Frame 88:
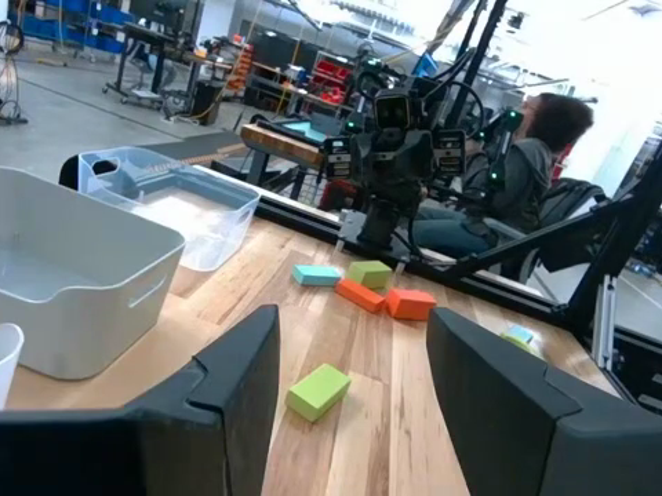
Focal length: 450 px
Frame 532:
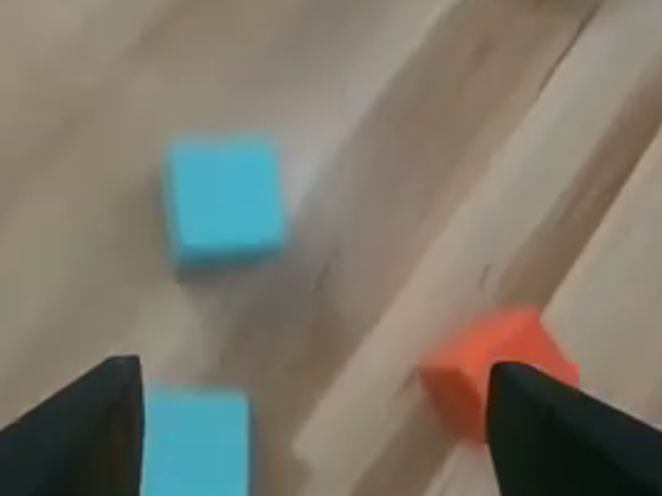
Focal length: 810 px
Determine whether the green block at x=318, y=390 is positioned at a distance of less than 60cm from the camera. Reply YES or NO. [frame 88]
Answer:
YES
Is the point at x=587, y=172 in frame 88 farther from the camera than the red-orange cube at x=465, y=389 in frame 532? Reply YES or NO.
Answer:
YES
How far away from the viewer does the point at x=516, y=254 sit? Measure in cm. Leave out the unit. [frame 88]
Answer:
72.4
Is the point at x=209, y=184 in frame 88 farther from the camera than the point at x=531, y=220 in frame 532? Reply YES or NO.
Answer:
YES
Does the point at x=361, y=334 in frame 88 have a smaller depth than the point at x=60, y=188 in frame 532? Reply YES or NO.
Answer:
NO
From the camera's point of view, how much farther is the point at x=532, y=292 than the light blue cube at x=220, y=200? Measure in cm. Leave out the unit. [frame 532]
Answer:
5.6
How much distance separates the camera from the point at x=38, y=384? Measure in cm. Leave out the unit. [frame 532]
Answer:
21.1
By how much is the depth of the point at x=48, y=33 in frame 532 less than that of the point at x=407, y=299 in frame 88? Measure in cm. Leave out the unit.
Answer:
33.2
